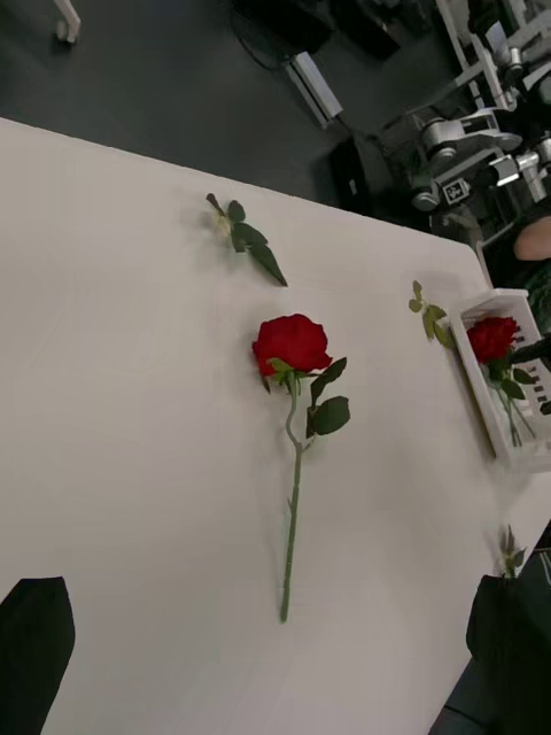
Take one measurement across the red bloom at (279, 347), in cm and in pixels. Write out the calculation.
True size ≈ 8.2 cm
Edges: (253, 353), (326, 337)
Size in pixels = √((326 − 253)² + (353 − 337)²) = 75 px
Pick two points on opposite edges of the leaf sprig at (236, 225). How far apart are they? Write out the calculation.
True size ≈ 14.7 cm
Edges: (212, 192), (281, 285)
Size in pixels = √((281 − 212)² + (285 − 192)²) = 116 px
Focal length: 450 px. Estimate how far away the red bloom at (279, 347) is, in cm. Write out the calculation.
Distance from the camera = focal length × true size / size in pixels = 450 × 8.2 / 75 = 49.2 cm
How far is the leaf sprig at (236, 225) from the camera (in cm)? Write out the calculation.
Distance from the camera = focal length × true size / size in pixels = 450 × 14.7 / 116 = 57.0 cm
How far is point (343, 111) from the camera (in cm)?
280.9
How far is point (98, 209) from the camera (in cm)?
42.7
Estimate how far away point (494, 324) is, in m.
1.008
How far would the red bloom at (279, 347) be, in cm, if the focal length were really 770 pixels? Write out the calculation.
Distance from the camera = focal length × true size / size in pixels = 770 × 8.2 / 75 = 84.2 cm
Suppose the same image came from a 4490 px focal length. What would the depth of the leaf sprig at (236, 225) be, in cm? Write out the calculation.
Distance from the camera = focal length × true size / size in pixels = 4490 × 14.7 / 116 = 569.0 cm
